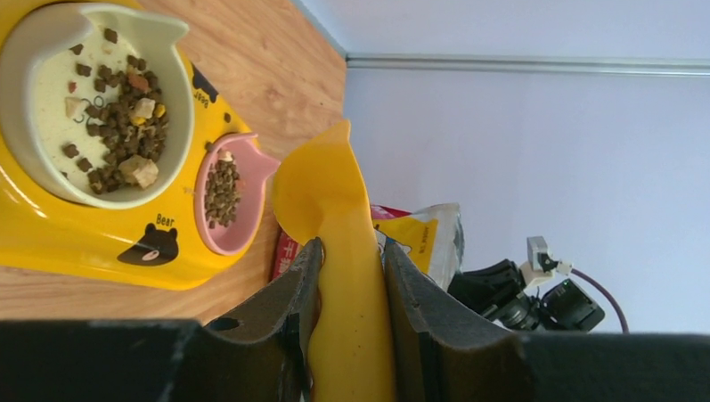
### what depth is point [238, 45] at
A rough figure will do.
around 47 cm

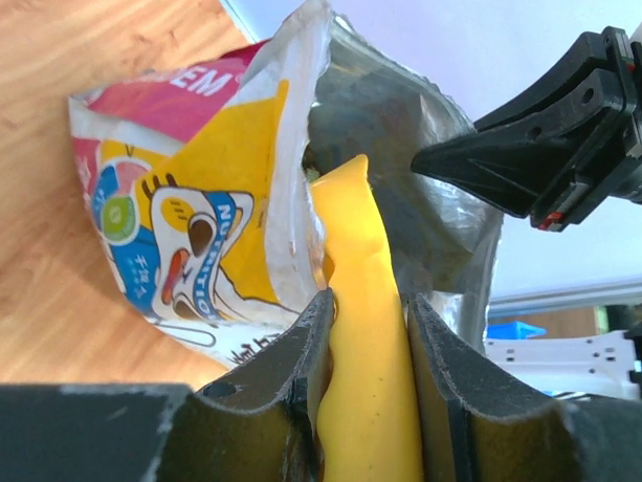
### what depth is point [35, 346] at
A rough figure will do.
around 35 cm

